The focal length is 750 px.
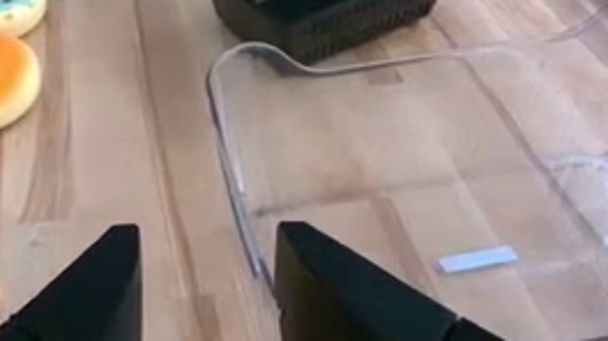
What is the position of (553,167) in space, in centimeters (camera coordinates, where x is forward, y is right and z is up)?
(46.4, 13.9, 0.3)

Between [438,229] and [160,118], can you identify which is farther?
[160,118]

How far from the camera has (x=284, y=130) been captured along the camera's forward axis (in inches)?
18.66

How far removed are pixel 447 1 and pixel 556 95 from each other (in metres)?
0.119

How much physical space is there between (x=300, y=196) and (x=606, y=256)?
0.157 m

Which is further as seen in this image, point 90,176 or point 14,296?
point 90,176

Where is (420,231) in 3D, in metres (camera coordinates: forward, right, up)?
(0.423, 0.059, -0.032)

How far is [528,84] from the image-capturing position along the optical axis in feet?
1.697

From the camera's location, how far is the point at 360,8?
1.667ft

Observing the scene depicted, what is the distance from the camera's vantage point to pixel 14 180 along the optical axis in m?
0.428

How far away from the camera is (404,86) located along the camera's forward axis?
510 mm

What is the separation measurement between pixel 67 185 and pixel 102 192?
0.88 inches

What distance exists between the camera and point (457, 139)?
47.6 cm

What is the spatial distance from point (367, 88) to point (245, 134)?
91 mm

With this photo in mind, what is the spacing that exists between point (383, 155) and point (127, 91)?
17.1 centimetres

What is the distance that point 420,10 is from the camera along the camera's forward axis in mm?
552

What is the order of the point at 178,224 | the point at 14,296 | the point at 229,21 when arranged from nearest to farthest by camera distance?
the point at 14,296, the point at 178,224, the point at 229,21

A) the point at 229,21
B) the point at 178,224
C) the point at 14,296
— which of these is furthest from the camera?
the point at 229,21

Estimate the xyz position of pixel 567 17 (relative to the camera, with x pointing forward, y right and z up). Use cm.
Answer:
(57.4, 18.3, 11.0)

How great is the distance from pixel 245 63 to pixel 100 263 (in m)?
0.438

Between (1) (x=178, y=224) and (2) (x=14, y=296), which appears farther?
(1) (x=178, y=224)

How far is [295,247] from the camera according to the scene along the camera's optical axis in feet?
0.320

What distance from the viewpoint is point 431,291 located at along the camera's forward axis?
39.5 centimetres
